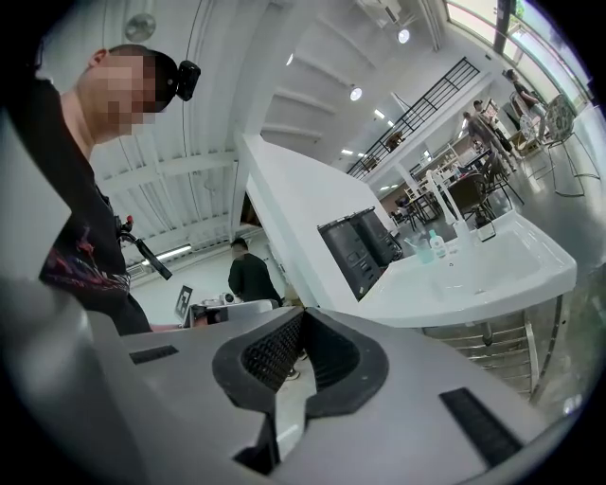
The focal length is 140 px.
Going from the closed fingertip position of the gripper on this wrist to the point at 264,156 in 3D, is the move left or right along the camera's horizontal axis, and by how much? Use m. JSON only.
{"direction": "left", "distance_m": 0.421}

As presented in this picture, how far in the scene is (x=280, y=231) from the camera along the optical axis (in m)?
1.29

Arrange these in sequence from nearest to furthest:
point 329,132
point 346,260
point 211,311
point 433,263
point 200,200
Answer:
point 211,311 → point 433,263 → point 346,260 → point 200,200 → point 329,132

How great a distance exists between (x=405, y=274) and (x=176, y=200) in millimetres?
2966

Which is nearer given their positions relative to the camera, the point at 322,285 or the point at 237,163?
the point at 322,285

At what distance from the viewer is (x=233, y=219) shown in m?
2.83

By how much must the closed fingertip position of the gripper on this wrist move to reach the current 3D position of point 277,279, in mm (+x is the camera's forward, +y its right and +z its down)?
(3835, -783, 1171)

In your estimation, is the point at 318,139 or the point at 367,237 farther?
the point at 318,139

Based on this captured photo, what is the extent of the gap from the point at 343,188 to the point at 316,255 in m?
2.63

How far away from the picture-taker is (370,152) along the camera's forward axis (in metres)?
5.24

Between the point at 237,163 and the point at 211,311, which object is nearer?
the point at 211,311

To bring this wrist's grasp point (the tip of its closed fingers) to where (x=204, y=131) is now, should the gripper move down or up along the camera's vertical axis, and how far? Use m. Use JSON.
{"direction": "up", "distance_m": 1.259}

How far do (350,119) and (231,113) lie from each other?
5293mm

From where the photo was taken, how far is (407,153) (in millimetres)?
3993

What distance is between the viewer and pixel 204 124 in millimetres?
1146

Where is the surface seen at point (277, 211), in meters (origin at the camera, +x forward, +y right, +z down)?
(1.220, -0.241, -0.218)

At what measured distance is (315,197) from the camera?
2642mm

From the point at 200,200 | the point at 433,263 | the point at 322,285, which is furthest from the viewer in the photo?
the point at 200,200

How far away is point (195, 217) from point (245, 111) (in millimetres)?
2293

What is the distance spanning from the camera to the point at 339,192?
3.11m

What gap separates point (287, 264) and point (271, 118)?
4992 mm

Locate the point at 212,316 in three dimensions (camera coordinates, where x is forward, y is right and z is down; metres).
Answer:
(0.173, -0.137, 0.118)

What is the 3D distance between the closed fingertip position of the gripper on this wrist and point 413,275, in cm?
66.1

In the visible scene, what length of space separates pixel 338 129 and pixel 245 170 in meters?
5.16

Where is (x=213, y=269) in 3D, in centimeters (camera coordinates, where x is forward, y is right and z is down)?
(355.6, -257.2, 91.2)

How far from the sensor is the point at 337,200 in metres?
2.93

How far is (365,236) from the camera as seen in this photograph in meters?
1.97
